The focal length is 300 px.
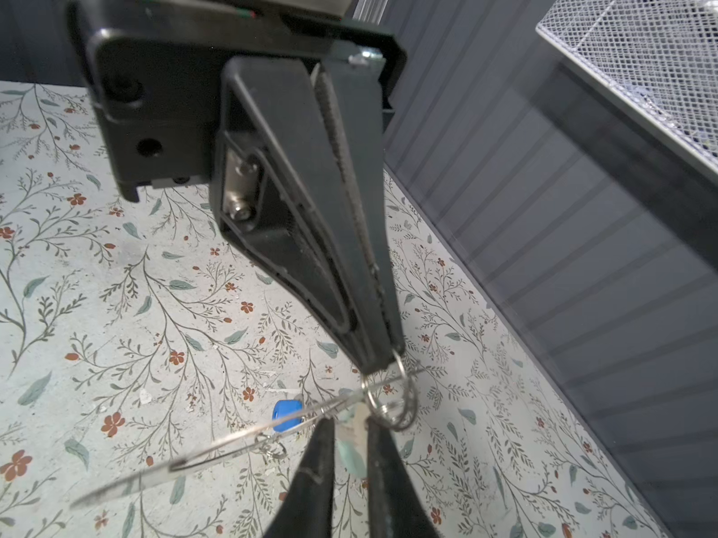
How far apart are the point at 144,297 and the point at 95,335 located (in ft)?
0.189

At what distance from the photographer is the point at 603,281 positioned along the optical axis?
49.6 cm

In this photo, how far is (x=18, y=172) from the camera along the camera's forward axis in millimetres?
372

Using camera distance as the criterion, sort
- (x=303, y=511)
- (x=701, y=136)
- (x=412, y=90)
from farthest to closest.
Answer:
1. (x=412, y=90)
2. (x=701, y=136)
3. (x=303, y=511)

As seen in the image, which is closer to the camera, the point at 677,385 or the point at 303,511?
the point at 303,511

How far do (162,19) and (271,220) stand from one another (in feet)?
0.193

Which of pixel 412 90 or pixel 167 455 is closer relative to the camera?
pixel 167 455

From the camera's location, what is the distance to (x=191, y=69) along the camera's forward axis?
7.2 centimetres

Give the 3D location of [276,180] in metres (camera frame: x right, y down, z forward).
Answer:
(-0.023, -0.022, 0.081)

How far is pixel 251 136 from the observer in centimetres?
8.3

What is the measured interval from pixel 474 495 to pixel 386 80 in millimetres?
450

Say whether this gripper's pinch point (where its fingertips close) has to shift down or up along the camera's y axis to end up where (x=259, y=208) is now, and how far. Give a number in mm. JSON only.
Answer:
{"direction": "up", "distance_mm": 69}

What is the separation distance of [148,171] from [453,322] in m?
0.516

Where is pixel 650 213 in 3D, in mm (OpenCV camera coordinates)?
(413, -75, 435)

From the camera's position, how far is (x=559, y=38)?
367 mm

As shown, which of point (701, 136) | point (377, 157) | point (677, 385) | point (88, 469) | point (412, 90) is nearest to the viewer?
point (377, 157)

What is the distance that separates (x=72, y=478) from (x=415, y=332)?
0.416 meters

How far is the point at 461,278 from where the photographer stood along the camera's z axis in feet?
2.039

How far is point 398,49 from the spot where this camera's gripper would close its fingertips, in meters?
0.131

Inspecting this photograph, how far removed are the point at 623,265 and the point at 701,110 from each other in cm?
22.6

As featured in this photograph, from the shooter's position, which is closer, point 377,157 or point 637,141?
point 377,157

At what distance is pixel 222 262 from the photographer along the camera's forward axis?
42.1 cm

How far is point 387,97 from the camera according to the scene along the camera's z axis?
12.7cm

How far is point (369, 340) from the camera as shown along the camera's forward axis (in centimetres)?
8.3

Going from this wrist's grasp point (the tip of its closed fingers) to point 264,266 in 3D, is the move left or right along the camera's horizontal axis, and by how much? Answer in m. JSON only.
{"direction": "left", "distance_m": 0.032}

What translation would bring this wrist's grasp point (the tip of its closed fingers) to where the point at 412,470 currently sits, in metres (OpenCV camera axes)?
(0.067, 0.181, 0.278)

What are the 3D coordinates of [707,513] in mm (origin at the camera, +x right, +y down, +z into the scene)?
(515, 338, 468)
